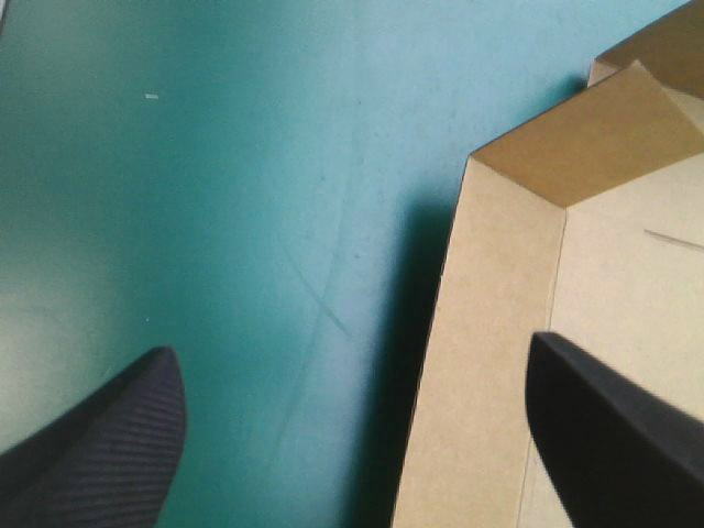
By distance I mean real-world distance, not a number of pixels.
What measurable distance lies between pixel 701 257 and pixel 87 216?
1.298 feet

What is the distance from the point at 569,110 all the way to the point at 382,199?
11.5cm

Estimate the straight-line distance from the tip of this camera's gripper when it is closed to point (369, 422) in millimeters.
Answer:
204

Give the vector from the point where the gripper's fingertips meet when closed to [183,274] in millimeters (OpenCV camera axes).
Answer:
(-91, -11, 177)

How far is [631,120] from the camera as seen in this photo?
0.269 meters

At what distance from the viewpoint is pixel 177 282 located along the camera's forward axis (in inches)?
11.66

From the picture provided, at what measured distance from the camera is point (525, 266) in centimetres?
33.9

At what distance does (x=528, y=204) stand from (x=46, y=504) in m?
0.315

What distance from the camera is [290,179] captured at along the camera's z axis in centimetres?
32.1

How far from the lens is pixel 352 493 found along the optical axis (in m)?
0.302

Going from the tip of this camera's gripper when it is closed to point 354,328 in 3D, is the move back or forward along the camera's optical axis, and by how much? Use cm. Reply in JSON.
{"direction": "forward", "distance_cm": 19.6}

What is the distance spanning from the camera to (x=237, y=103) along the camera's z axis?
32.0 cm

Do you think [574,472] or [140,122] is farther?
[140,122]

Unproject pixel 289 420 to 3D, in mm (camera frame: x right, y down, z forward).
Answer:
(-32, 102, 301)

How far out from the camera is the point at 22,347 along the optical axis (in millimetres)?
274

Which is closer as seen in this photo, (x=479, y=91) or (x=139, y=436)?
(x=139, y=436)

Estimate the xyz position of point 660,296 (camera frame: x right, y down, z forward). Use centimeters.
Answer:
(21.1, 4.0, 37.0)

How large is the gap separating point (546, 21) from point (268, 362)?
0.971ft

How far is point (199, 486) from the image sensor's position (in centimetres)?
28.5

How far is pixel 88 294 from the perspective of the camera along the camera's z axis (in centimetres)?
28.5

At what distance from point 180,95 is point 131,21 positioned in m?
0.050

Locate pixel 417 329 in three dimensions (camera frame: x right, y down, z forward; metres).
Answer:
(0.042, 0.055, 0.325)

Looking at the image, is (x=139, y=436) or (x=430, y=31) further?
(x=430, y=31)

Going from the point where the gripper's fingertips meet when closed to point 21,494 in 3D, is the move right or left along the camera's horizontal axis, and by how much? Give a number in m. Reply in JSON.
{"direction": "left", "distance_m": 0.041}

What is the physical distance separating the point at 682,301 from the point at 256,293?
11.29 inches
